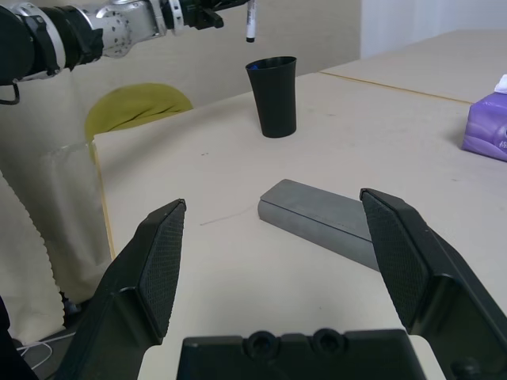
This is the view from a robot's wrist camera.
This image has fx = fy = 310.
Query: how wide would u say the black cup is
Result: 2.5 in
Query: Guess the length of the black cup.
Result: 5.1 in
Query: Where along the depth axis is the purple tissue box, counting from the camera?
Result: 14.5 in
